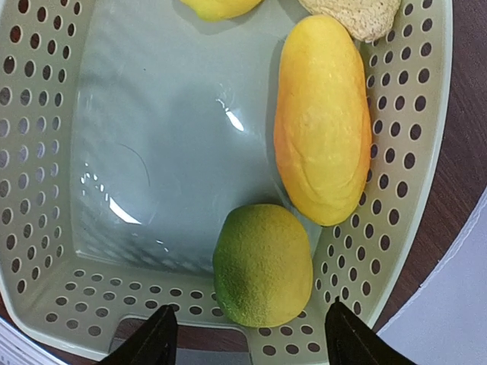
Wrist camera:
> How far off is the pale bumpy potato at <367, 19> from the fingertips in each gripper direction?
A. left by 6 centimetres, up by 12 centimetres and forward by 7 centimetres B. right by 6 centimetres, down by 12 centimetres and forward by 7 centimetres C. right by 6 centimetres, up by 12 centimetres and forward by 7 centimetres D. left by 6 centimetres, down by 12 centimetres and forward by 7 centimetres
C. right by 6 centimetres, up by 12 centimetres and forward by 7 centimetres
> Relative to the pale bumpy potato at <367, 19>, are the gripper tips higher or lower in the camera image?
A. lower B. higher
A. lower
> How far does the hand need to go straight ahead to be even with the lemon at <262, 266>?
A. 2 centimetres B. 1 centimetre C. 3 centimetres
C. 3 centimetres
